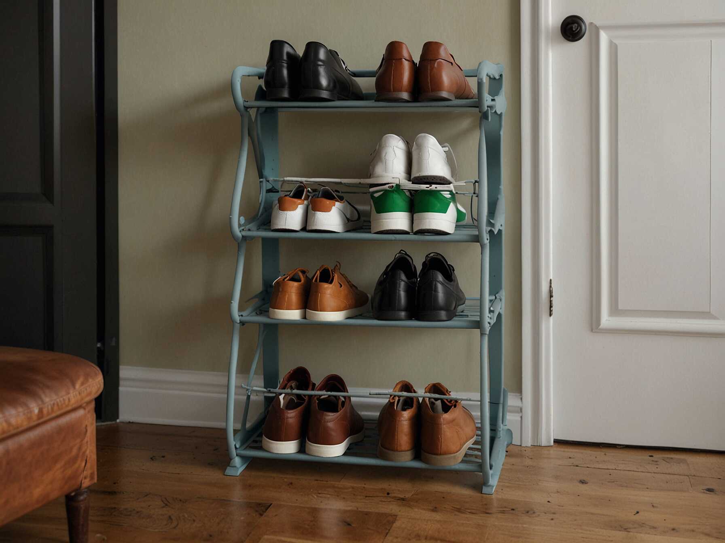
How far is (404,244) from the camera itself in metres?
2.12

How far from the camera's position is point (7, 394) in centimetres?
127

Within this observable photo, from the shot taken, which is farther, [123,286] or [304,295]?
[123,286]

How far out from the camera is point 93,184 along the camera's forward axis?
2221mm

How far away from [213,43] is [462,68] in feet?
2.54

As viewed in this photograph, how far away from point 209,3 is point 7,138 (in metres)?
0.74

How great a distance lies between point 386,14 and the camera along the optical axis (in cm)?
208

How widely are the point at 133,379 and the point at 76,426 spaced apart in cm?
92

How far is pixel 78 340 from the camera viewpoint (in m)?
2.20

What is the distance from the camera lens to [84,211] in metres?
2.21

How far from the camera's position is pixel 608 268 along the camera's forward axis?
204cm

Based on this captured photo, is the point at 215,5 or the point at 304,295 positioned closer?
the point at 304,295

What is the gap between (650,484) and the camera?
1795mm

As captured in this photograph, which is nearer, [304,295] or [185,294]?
[304,295]

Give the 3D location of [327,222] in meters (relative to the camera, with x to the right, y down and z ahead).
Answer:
(-0.09, -0.12, 1.78)

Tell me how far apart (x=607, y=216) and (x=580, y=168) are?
0.16 metres

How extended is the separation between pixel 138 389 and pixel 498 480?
3.94 ft

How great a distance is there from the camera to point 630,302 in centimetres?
203

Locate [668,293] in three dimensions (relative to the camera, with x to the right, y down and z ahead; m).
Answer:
(0.87, 0.06, 2.01)

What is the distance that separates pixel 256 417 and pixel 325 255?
0.54 metres

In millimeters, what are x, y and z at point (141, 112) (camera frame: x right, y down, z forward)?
(-706, -507, 2252)
